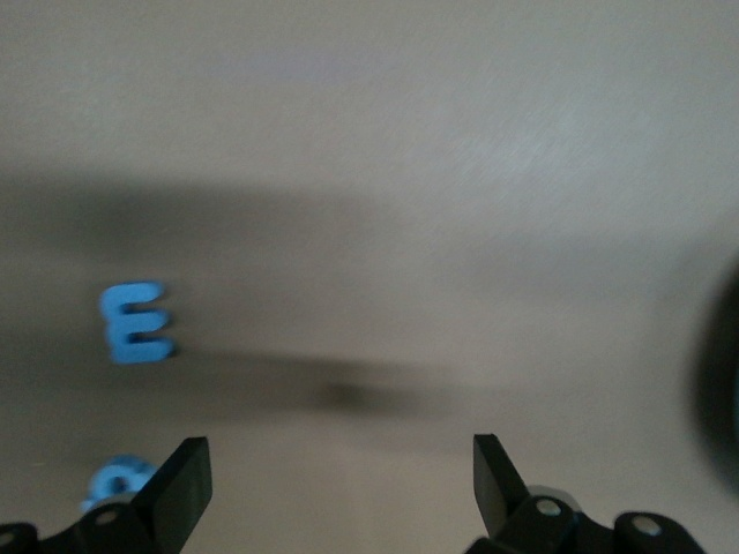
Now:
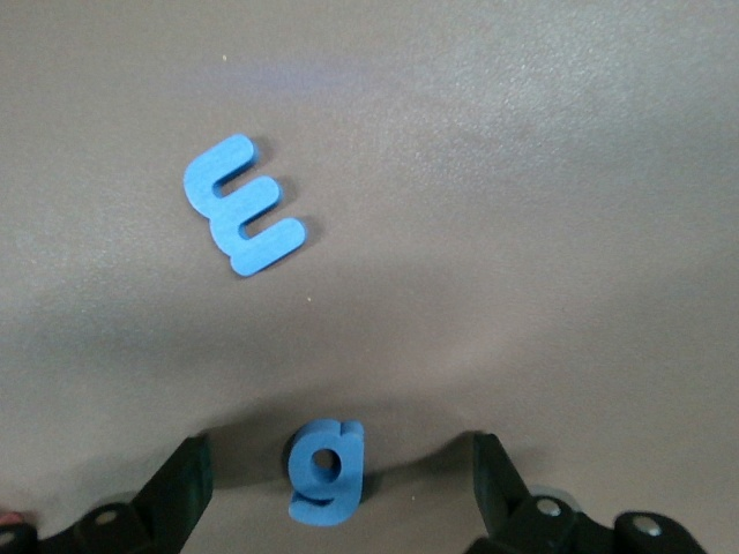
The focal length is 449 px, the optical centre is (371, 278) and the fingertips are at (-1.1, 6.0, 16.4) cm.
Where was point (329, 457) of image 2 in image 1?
[120, 484]
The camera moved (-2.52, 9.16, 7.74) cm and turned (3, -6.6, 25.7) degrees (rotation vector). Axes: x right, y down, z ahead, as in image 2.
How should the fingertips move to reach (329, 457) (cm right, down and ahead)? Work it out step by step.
Match in image 1: (120, 484)
Lens distortion: small
Without the rotation = (120, 484) rotated by (-3, 6.6, -25.7) degrees = (291, 580)
Shift in y = 580 − 457 = 123 px
Pixels from centre = 580 − 278 = 302 px
Depth = (focal length × move down − pixels from centre × move ahead) ÷ shift = (449 × 9.16 − 302 × 7.74) ÷ 123 = (4112.84 − 2337.48) ÷ 123 = 1775.36 ÷ 123 = 14.4 cm
Right of the camera = (x − centre x) × depth ÷ focal length = (329 − 371) × 14.4 ÷ 449 = -1.3 cm
Down from the camera = (y − centre y) × depth ÷ focal length = (457 − 278) × 14.4 ÷ 449 = 5.7 cm
Offset = (right, down, depth) − fingertips = (-1.3, 5.7, 14.4) − (-1.1, 6.0, 16.4) = (-0.2, -0.3, -2.0) cm
Between the fingers? yes
